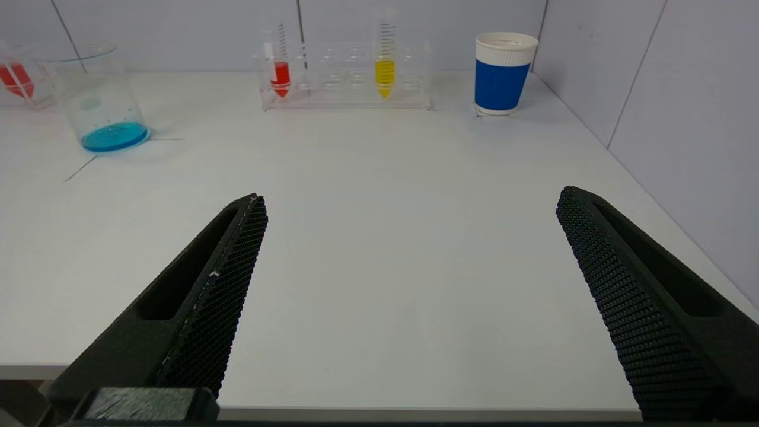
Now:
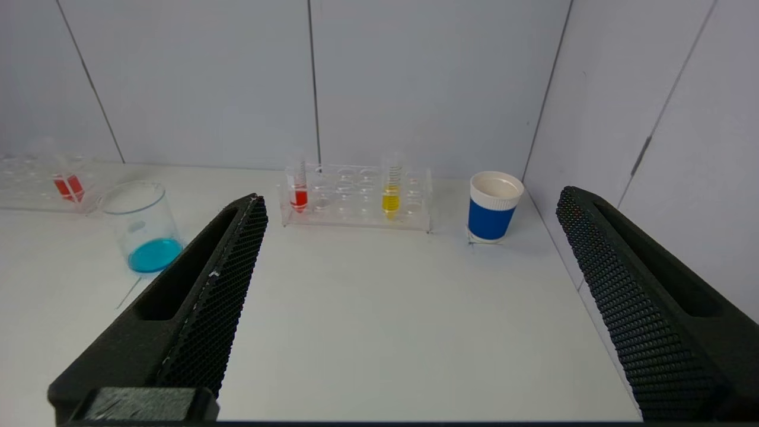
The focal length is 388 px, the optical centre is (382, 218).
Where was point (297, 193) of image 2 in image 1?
[277, 67]
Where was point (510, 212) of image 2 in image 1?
[523, 70]
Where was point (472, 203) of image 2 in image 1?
[478, 64]
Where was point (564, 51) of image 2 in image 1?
out of view
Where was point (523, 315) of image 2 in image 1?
[546, 171]
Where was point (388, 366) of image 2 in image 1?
[388, 216]
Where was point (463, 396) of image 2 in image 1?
[481, 239]
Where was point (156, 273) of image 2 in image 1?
[116, 152]
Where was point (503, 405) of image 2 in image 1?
[531, 245]
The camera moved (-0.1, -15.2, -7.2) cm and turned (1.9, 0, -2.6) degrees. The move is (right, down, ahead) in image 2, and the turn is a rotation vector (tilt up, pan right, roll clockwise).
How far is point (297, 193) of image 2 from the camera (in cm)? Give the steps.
Same point in image 1: (277, 67)
Lens distortion: small
Without the rotation = (277, 67) rotated by (-1.9, 0, 2.6) degrees = (285, 77)
Disparity in y = 77 - 193 = -116 px
Pixels from centre = 77 - 218 = -141 px
Depth = (focal length · move down - pixels from centre · move ahead) / disparity = (388 · (-15.2) - (-141) · (-7.2)) / (-116) = (-5897.6 - 1015.2) / (-116) = -6912.8 / (-116) = 59.6 cm
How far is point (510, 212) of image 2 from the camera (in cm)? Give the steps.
Same point in image 1: (523, 70)
Lens distortion: small
Without the rotation = (523, 70) rotated by (-1.9, 0, 2.6) degrees = (528, 91)
Disparity in y = 91 - 212 = -121 px
Pixels from centre = 91 - 218 = -127 px
Depth = (focal length · move down - pixels from centre · move ahead) / disparity = (388 · (-15.2) - (-127) · (-7.2)) / (-121) = (-5897.6 - 914.4) / (-121) = -6812 / (-121) = 56.3 cm
